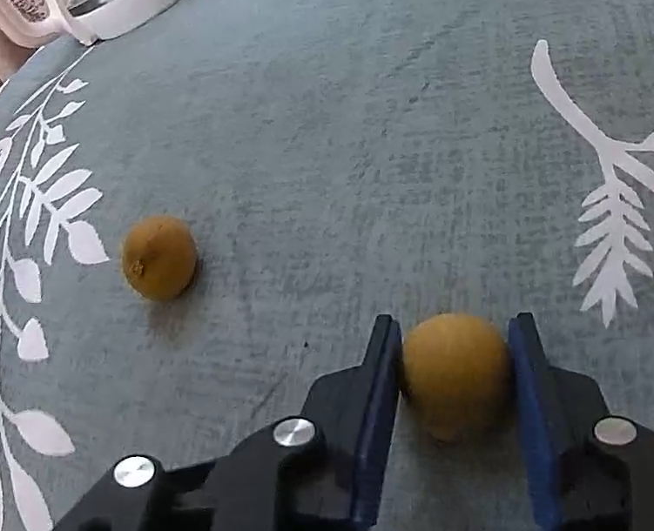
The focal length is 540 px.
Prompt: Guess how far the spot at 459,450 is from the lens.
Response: 0.12m

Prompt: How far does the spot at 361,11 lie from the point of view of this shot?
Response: 0.23m

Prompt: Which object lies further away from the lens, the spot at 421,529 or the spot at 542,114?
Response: the spot at 542,114

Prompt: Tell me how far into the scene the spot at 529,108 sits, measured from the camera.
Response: 0.16m

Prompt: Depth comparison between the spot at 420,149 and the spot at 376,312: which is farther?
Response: the spot at 420,149

